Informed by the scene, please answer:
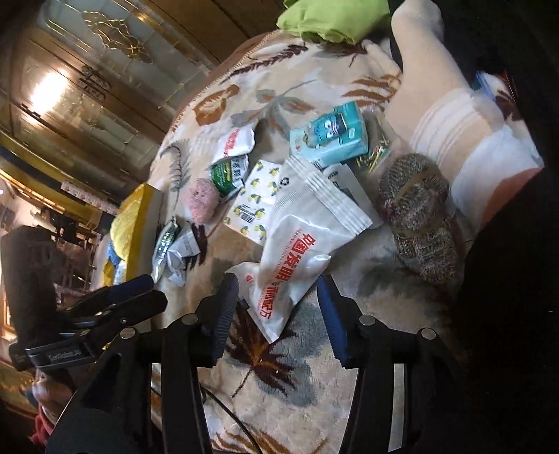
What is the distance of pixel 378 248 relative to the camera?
14.7 centimetres

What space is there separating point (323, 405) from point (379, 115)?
0.246 meters

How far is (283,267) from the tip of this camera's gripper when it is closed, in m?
0.013

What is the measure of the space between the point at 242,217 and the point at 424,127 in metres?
0.172

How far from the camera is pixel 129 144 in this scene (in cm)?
132.5

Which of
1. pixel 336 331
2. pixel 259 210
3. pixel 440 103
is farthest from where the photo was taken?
pixel 259 210

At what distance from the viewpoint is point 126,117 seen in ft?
3.458

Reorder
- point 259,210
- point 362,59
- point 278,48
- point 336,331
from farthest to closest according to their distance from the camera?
point 278,48 → point 362,59 → point 259,210 → point 336,331

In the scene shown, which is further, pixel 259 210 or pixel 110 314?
pixel 259 210

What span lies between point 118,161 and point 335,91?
6.776 ft

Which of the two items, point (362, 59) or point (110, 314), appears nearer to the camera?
point (110, 314)

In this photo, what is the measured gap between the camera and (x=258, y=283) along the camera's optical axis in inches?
5.63

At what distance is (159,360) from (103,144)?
202.3cm

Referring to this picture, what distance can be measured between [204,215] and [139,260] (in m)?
0.144

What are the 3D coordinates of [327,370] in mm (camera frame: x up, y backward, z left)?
(-104, -130, -37)

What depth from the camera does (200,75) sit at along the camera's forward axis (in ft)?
2.806

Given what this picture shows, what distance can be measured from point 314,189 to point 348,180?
0.063 meters

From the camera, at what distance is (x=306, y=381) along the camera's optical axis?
0.134 metres

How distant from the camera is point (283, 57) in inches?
12.86

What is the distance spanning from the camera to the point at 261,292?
0.467 ft

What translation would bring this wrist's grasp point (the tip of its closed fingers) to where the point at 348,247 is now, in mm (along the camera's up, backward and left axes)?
(22, -31, -54)

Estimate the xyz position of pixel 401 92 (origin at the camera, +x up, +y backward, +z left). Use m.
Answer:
(0.120, -0.137, -0.109)

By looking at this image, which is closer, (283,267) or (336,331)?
(336,331)

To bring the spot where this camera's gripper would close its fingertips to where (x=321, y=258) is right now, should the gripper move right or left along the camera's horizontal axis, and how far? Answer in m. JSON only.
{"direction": "right", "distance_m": 0.025}

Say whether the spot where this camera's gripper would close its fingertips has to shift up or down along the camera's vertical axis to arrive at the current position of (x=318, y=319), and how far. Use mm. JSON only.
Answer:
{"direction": "down", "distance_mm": 32}

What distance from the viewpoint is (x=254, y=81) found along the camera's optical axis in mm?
336

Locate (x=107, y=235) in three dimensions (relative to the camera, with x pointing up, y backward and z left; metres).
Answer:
(-0.097, -2.182, 2.223)
